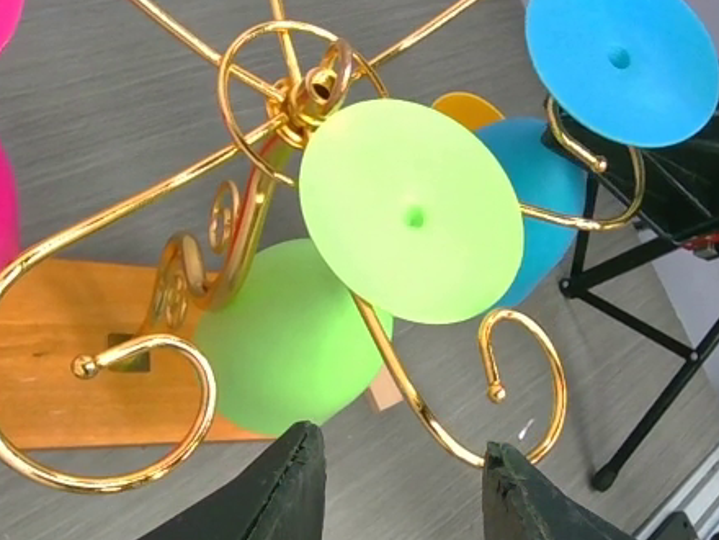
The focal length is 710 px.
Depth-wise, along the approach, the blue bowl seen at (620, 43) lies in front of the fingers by 0.164 m.
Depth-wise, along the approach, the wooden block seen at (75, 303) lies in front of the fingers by 0.239 m.
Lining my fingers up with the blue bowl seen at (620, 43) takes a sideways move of 0.075 m to the right.
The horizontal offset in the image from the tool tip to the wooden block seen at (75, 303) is 0.217 m to the left.
